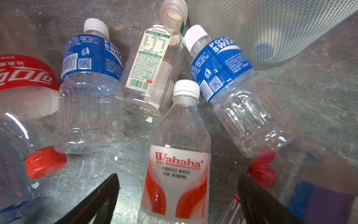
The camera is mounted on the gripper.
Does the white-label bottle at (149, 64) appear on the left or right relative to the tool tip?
Left
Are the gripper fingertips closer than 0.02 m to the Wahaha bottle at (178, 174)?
Yes
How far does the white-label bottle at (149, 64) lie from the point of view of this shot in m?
0.133 m
